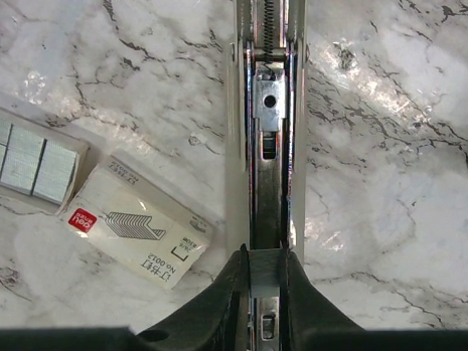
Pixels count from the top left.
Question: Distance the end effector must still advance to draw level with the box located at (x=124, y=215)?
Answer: About 0.02 m.

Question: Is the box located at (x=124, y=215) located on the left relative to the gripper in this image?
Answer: yes

